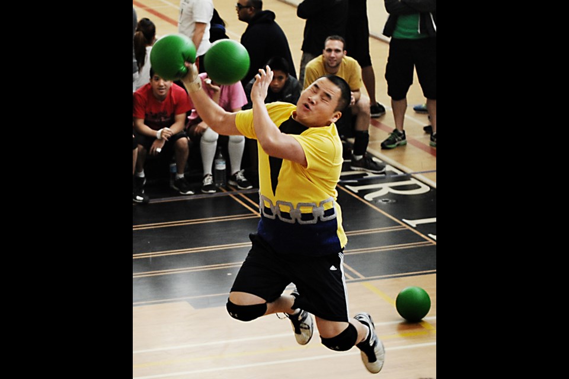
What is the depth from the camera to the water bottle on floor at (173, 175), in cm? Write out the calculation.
Edge pixels: (173, 162), (173, 188)
Physical size parallel to the image plane ≈ 26.8 cm
Size in pixels = 188 − 162 = 26 px
Focal length ≈ 1960 px
Distance from the camera = focal length × physical size / size in pixels = 1960 × 26.8 / 26 = 2020.3 cm
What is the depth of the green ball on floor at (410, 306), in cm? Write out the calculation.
Edge pixels: (413, 286), (413, 322)
Physical size parallel to the image plane ≈ 26.6 cm
Size in pixels = 322 − 286 = 36 px
Distance from the camera = focal length × physical size / size in pixels = 1960 × 26.6 / 36 = 1448.2 cm
